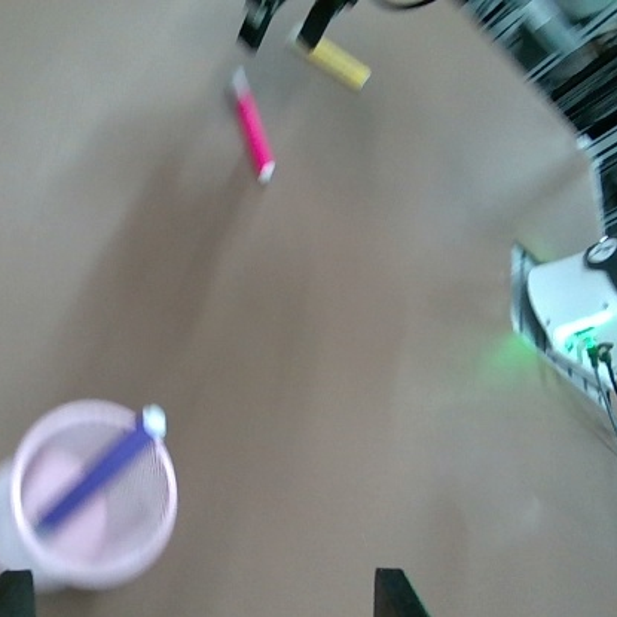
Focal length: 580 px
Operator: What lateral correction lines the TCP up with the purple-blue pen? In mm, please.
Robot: 38mm to the left, roughly.
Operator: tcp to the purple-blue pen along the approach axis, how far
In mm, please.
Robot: 139mm from the fingertips.
